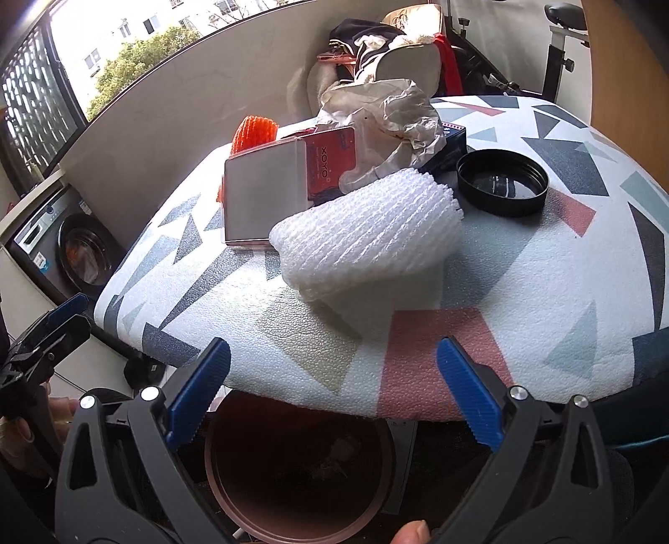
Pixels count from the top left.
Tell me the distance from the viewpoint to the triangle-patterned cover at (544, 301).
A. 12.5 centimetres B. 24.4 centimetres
A. 12.5 centimetres
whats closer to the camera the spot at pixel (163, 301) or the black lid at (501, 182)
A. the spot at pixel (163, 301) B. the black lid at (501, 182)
B. the black lid at (501, 182)
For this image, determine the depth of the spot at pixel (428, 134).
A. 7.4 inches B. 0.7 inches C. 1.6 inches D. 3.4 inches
A. 7.4 inches
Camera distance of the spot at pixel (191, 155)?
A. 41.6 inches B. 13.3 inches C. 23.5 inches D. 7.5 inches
A. 41.6 inches
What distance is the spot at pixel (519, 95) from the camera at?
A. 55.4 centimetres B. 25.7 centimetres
A. 55.4 centimetres
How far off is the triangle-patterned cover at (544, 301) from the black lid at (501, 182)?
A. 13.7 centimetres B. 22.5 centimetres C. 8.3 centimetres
A. 13.7 centimetres
